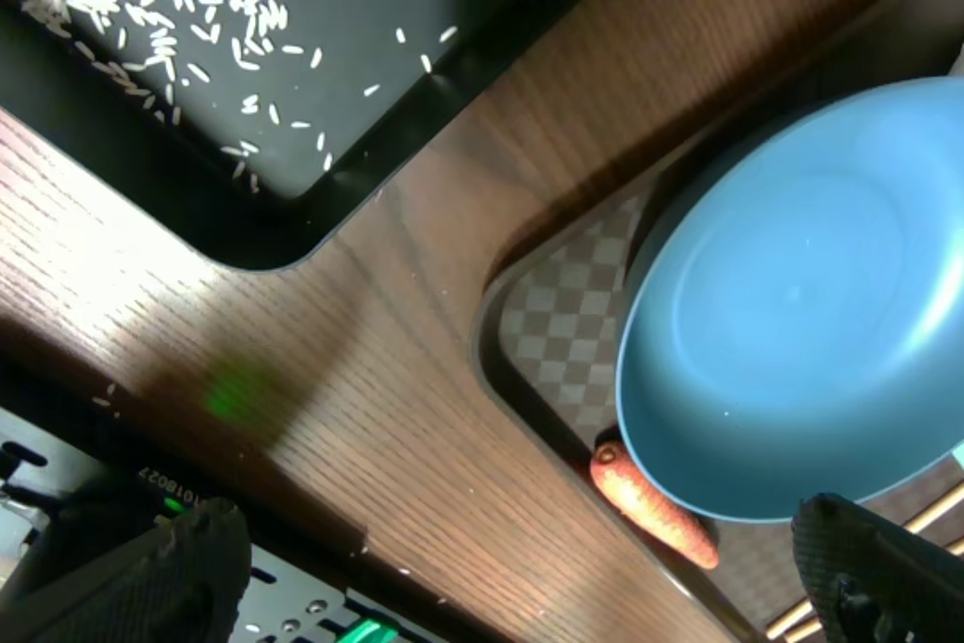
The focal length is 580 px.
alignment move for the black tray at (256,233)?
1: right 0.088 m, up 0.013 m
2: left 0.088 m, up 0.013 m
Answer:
2
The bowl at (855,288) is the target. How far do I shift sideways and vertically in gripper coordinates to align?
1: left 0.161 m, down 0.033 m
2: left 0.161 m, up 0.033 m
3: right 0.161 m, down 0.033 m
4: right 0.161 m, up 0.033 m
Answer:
3
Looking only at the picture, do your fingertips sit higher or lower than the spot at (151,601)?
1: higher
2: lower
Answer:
1
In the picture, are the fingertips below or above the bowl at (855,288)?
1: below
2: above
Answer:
1
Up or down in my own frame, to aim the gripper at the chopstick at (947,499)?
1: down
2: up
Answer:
1
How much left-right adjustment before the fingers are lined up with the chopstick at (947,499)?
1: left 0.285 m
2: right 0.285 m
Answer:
2
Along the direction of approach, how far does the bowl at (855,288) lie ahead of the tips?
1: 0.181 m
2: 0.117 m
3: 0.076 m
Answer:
1
